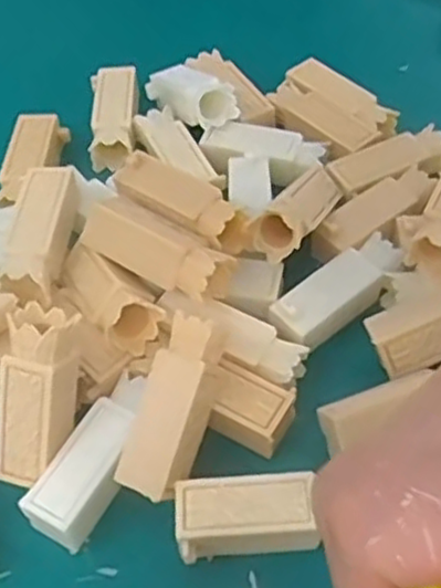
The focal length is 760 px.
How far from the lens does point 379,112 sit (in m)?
0.370

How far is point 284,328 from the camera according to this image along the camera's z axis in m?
0.296

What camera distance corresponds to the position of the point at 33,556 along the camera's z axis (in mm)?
268

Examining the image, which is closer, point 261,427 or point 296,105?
point 261,427

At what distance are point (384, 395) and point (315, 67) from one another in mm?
195

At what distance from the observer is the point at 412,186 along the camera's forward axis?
338mm

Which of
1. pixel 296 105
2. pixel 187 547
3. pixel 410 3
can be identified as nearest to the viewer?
pixel 187 547

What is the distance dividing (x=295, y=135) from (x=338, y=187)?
3.7 centimetres

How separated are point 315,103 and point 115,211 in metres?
0.129

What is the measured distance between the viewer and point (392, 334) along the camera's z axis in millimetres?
287

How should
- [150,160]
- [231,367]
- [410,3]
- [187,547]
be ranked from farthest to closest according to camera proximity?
1. [410,3]
2. [150,160]
3. [231,367]
4. [187,547]

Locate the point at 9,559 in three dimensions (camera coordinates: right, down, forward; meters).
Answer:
(-0.071, 0.090, 0.268)

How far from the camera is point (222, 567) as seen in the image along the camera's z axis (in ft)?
0.859

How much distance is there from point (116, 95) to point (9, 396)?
18.2 centimetres

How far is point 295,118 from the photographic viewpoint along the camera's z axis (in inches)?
14.75

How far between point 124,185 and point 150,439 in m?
0.112

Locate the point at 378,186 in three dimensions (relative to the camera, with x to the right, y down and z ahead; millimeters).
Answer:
(72, -49, 341)

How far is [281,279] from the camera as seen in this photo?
0.312 metres

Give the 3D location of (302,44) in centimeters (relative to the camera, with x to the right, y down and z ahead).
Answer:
(5.2, -15.8, 47.4)

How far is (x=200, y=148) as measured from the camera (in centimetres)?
36.3

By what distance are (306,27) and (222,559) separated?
1.110 feet

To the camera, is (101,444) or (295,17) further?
(295,17)

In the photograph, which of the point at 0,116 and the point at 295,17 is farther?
the point at 295,17
